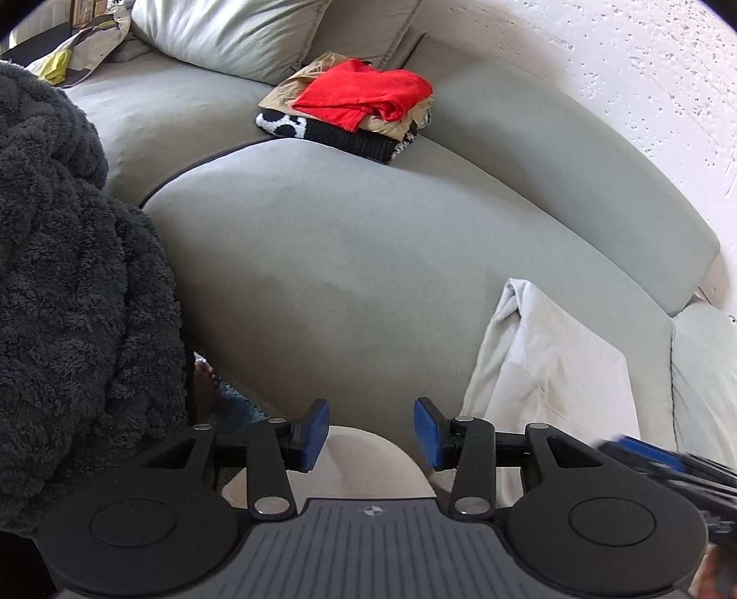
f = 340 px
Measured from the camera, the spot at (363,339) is 282 mm away.
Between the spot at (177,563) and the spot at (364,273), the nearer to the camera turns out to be the spot at (177,563).
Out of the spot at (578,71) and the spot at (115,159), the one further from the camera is the spot at (578,71).
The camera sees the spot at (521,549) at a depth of 45 mm.
